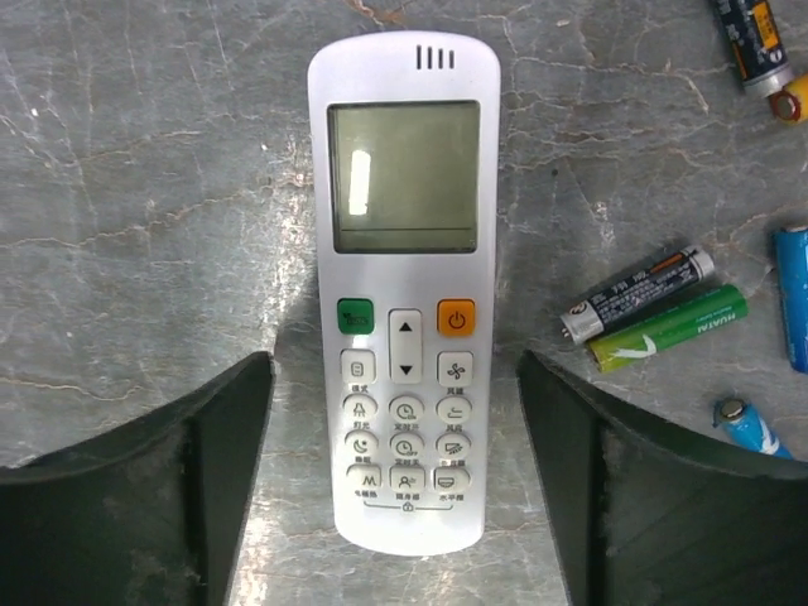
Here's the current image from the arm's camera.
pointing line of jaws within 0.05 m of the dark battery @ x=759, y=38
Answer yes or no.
no
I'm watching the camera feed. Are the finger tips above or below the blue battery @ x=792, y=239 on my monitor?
The finger tips appear below the blue battery @ x=792, y=239 in the camera image.
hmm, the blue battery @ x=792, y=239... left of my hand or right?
Right.
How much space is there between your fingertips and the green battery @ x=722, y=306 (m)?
0.093 m from the fingertips.
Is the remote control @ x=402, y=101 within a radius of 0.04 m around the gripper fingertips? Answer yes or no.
no
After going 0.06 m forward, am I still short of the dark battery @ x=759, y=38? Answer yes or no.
no
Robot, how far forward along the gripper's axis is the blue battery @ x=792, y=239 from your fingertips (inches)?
I'd say 0.5 in.
